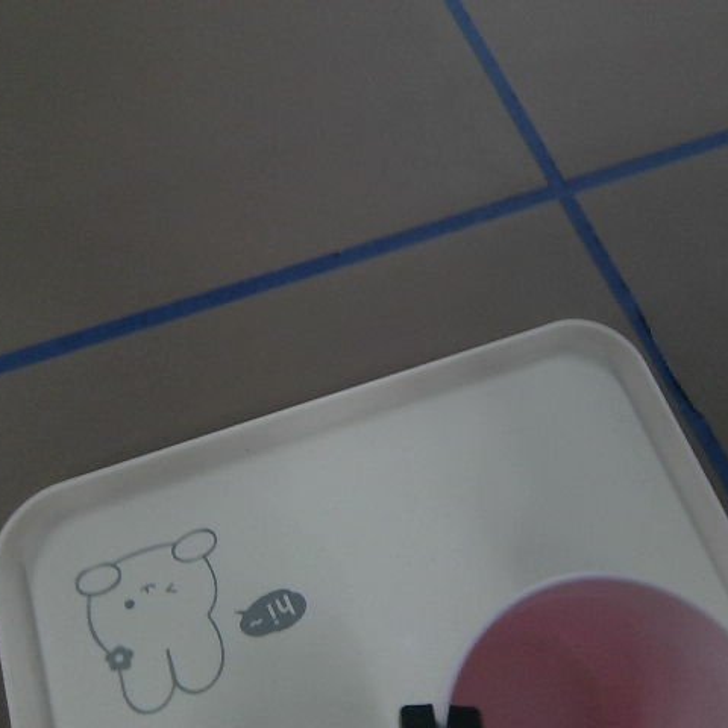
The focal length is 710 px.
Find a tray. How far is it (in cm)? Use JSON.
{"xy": [293, 567], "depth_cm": 30.5}
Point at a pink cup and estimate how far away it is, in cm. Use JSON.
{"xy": [590, 651], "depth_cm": 23.4}
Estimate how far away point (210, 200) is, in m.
0.379
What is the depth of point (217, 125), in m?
0.400
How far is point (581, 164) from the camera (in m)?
0.408
